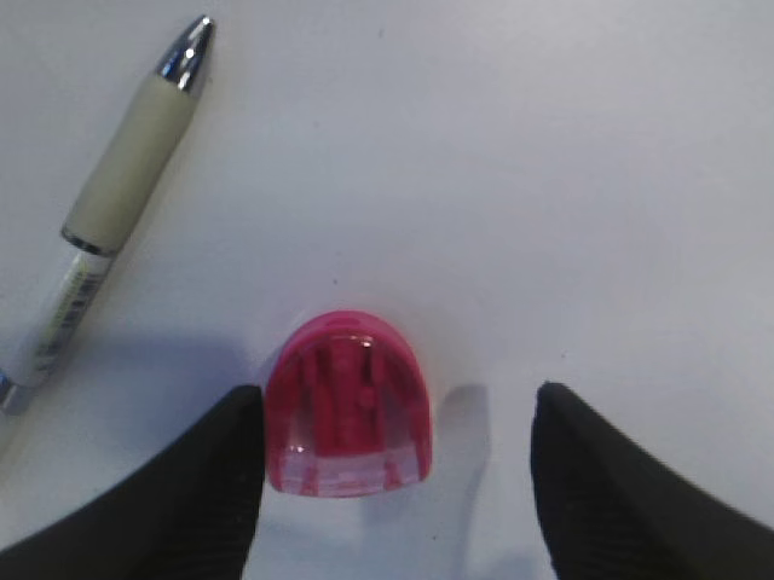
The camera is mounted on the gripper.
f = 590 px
**Question:** How far are the fingers' ends from the pink pencil sharpener? Use cm.
**Answer:** about 1.4 cm

**Question:** Is the target, the silver-and-white clicker pen, left or right of where the fingers are?
**Answer:** left

**Question:** in gripper-cam coordinates, is the silver-and-white clicker pen an up move or a down move?
**Answer:** up

